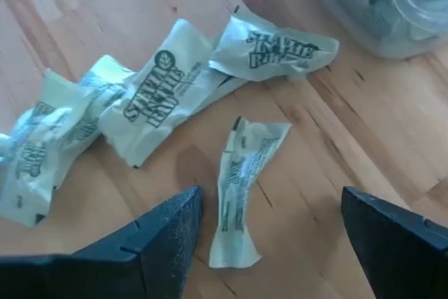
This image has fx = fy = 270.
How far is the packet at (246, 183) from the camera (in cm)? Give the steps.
Actual size ≈ 6.0 cm
Edge pixels: (227, 267), (260, 123)
Size in pixels = √((260 - 227)² + (267 - 123)²) = 148 px
Distance = focal length × actual size / size in pixels = 270 × 6.0 / 148 = 10.9 cm
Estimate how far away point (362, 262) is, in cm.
9.1
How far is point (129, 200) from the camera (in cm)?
11.2
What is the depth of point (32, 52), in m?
0.129
